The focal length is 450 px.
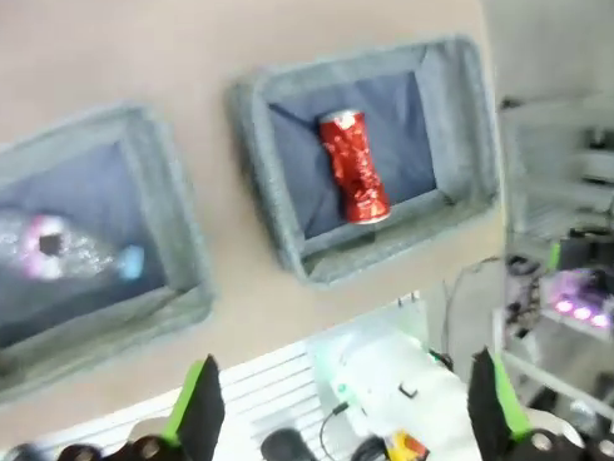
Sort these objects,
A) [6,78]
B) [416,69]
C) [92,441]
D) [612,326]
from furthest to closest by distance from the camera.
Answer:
[612,326] → [92,441] → [416,69] → [6,78]

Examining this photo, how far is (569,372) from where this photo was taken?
2482 mm

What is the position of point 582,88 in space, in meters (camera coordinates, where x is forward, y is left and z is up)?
(2.011, -1.439, 0.767)

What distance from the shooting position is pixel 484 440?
0.370ft

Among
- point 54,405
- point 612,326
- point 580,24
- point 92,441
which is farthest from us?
point 580,24

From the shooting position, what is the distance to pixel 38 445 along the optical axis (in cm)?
57.4

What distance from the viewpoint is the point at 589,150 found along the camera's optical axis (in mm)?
1842

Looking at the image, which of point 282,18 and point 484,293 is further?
point 484,293

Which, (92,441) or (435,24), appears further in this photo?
(92,441)

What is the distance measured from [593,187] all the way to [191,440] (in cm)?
165.5

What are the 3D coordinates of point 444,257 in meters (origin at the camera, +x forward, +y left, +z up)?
(0.627, -0.195, -0.038)

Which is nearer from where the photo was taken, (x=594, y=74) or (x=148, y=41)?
(x=148, y=41)

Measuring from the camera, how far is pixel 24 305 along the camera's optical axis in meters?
0.404

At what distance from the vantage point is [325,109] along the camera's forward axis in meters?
0.500

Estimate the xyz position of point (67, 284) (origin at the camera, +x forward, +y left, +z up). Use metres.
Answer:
(0.422, 0.248, -0.054)

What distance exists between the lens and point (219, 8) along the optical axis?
0.435m

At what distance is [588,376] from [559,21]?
2.313 metres

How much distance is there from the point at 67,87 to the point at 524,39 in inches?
78.44

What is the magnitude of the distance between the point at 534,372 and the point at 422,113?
5.792ft

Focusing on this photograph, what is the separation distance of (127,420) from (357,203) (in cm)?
48.4

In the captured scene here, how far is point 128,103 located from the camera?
1.134 feet

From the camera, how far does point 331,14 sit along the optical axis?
0.486 meters

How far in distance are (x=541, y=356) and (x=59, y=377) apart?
2519 mm
